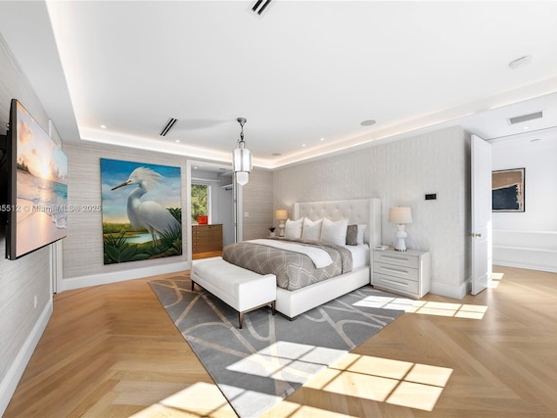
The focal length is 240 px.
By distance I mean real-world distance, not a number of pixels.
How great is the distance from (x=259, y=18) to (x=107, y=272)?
463 cm

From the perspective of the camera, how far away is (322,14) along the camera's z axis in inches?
63.0

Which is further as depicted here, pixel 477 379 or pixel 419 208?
pixel 419 208

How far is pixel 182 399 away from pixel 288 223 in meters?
3.74

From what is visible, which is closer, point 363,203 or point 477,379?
point 477,379

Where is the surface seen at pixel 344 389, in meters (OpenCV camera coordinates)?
(0.48, 1.29, 1.70)

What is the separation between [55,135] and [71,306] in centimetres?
237

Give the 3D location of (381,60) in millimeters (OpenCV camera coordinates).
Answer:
(919, -1323, 2080)

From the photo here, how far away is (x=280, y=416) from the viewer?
1.49 meters

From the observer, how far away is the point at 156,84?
256cm

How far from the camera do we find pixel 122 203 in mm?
4439

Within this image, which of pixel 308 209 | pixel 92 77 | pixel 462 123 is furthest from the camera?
pixel 308 209

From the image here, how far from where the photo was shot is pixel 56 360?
2126mm

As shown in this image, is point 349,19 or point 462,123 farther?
point 462,123

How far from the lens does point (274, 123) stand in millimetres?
3711

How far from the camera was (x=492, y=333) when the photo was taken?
7.64 ft

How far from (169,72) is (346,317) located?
3.20m

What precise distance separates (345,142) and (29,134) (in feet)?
14.2

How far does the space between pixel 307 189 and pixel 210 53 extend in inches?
153

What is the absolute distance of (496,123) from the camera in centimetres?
310

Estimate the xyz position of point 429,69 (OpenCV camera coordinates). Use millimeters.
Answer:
(1443, -1326, 2210)

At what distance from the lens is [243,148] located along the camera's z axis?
3.31 m

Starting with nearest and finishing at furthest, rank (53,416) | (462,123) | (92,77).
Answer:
(53,416), (92,77), (462,123)
